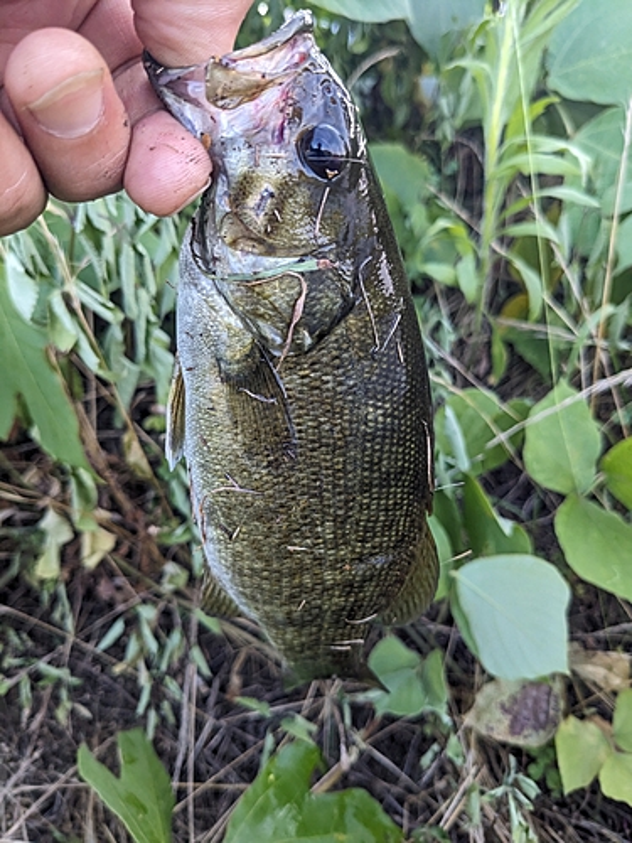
How wide should I open the fingers to get around the broad green leaf seen at (516, 614)? Say it as you would aloud.
Five centimetres
